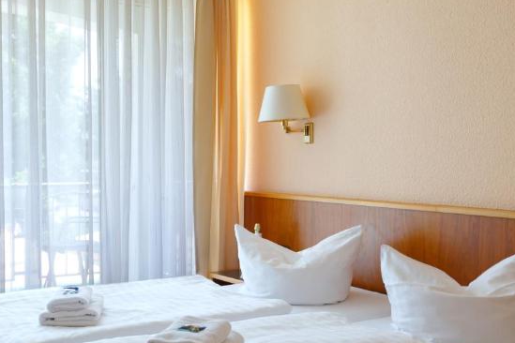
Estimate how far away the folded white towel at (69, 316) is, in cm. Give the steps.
Edge pixels: (40, 324), (103, 308)
True size: about 26.7 cm
Size in pixels = sqrt((103 - 40)^2 + (324 - 308)^2) = 65 px
Focal length: about 650 px
Depth = focal length * true size / size in pixels = 650 * 26.7 / 65 = 267.0 cm
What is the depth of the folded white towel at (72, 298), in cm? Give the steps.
Edge pixels: (46, 305), (93, 301)
True size: about 19.4 cm
Size in pixels = sqrt((93 - 46)^2 + (305 - 301)^2) = 47 px
Depth = focal length * true size / size in pixels = 650 * 19.4 / 47 = 268.3 cm
